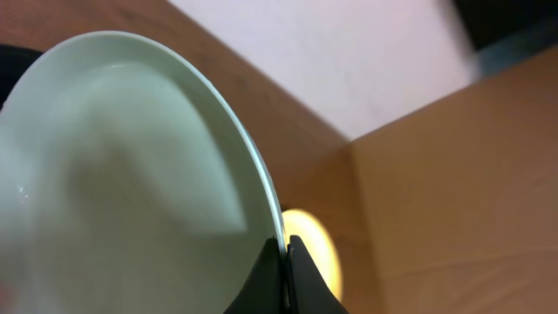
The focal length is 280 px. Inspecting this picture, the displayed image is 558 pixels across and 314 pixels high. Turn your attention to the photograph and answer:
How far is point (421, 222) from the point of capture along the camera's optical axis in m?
0.68

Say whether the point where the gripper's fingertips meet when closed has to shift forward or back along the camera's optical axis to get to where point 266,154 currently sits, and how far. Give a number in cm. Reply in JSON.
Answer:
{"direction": "forward", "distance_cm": 46.5}

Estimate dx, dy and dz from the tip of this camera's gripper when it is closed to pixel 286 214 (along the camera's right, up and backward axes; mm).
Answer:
(18, -71, -420)

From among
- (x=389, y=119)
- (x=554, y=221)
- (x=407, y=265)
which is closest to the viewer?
(x=554, y=221)

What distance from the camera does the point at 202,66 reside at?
0.52 meters

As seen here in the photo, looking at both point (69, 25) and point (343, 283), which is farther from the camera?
point (343, 283)

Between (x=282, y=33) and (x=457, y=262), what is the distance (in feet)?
2.04

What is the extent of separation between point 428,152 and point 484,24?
12.18 inches

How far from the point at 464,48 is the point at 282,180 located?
21.02 inches

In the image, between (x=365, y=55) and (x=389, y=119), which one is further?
(x=389, y=119)

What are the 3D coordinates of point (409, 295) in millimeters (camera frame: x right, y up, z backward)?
(304, -320, -642)

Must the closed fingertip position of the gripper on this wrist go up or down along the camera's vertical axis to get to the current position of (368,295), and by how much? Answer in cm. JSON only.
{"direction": "down", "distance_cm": 27.7}

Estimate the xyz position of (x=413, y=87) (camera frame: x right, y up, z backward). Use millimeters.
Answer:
(367, 182, -752)

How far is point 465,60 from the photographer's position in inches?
27.13

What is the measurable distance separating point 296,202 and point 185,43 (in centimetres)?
36.9

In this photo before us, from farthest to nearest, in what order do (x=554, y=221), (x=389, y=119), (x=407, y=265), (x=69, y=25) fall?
(x=389, y=119) → (x=407, y=265) → (x=554, y=221) → (x=69, y=25)

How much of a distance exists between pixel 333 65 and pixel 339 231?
39.2 cm

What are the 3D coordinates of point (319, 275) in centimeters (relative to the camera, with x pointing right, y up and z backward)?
(1.0, -2.8, -6.7)

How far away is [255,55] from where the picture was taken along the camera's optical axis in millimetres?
643

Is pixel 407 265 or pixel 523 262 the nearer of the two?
pixel 523 262

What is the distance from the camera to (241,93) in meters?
0.58

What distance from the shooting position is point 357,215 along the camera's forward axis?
0.75 metres

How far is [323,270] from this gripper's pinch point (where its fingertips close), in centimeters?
48.4

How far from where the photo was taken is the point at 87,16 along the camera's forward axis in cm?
38.3

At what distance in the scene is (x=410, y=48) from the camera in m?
0.65

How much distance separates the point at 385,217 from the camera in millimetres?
748

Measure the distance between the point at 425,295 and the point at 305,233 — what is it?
12.91 inches
